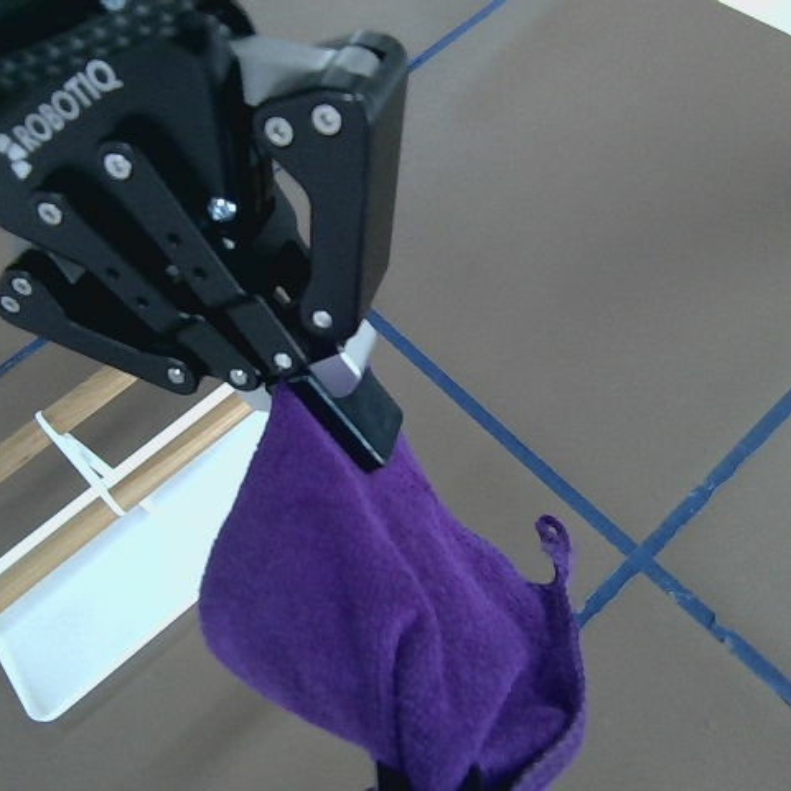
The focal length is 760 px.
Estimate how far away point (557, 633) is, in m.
0.199
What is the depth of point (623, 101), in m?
0.597
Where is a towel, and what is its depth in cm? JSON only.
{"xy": [394, 661], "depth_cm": 16.7}
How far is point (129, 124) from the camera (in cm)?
14.7
